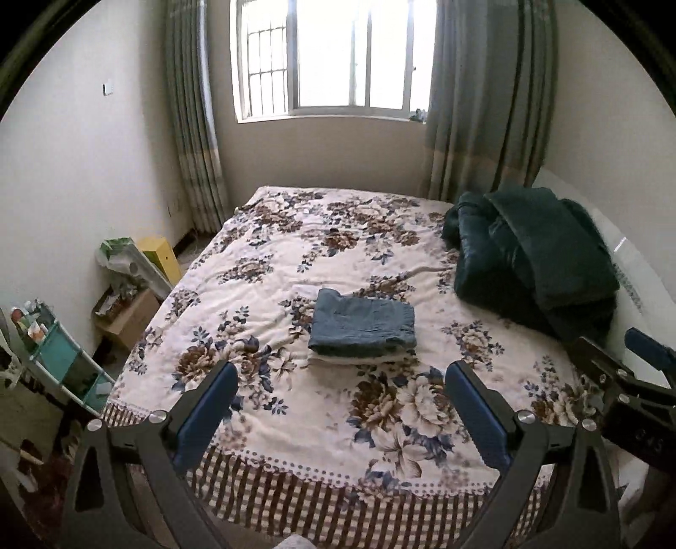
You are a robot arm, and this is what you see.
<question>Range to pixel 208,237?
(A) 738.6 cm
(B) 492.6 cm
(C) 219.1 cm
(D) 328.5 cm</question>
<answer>(C) 219.1 cm</answer>
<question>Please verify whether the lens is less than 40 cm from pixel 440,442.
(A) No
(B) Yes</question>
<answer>(A) No</answer>
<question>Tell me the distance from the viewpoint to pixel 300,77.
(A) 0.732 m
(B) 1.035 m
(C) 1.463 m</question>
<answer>(C) 1.463 m</answer>
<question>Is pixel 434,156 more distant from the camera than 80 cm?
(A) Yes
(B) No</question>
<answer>(A) Yes</answer>
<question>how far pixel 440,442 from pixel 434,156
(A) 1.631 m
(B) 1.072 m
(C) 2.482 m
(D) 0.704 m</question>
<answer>(A) 1.631 m</answer>
